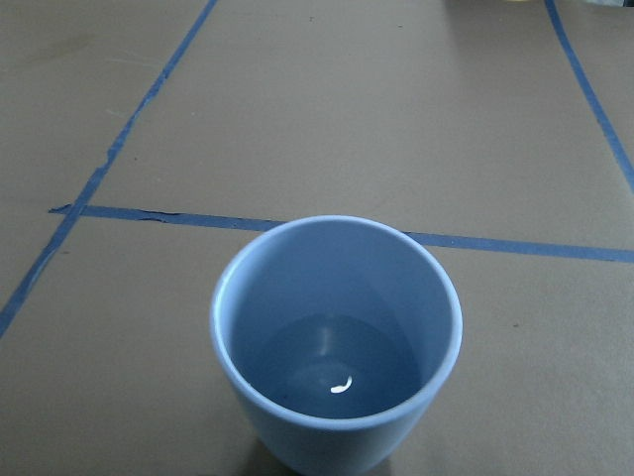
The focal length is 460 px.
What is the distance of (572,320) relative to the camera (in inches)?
10.43

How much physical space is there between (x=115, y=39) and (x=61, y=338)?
366mm

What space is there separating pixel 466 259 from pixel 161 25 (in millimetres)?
429

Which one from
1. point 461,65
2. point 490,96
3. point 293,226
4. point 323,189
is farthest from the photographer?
point 461,65

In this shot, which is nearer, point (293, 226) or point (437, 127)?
point (293, 226)

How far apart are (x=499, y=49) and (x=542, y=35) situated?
6.5 centimetres

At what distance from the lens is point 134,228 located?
1.018 ft

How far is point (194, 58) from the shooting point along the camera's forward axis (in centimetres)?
46.5

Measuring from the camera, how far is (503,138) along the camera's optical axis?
1.248ft

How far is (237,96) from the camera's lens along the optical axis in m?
0.419

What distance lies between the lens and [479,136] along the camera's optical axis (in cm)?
38.1

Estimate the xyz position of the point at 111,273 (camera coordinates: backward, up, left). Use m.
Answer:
(-0.285, -0.023, 0.129)

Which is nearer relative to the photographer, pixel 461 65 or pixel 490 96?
pixel 490 96

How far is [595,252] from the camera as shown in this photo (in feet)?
0.982

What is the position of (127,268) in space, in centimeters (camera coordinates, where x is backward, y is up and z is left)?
(-28.8, -2.0, 12.0)

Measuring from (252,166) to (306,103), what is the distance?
0.315 ft

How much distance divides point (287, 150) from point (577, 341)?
0.787 feet

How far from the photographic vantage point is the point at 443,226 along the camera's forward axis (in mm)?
313

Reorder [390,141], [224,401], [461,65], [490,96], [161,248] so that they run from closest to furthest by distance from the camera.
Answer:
[224,401] → [161,248] → [390,141] → [490,96] → [461,65]

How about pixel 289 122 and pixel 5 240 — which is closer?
pixel 5 240

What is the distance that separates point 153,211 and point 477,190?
0.235 m

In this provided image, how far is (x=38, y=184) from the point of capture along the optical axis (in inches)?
13.34

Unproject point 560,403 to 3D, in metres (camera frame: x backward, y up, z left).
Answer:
(-0.233, -0.085, -0.123)
